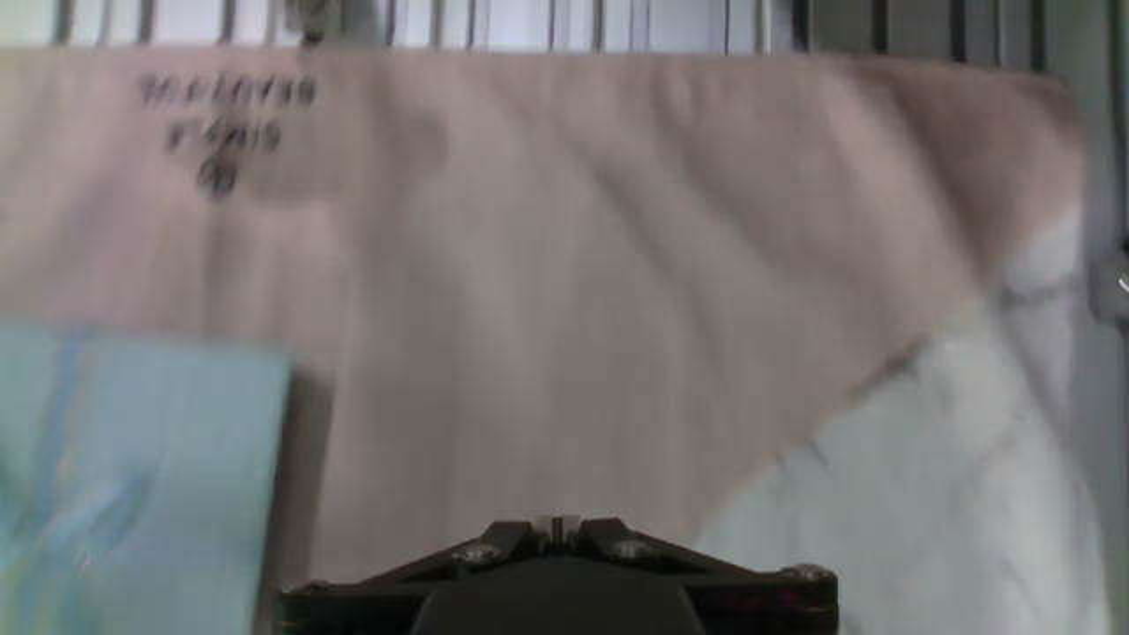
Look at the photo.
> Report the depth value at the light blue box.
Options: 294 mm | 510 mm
294 mm
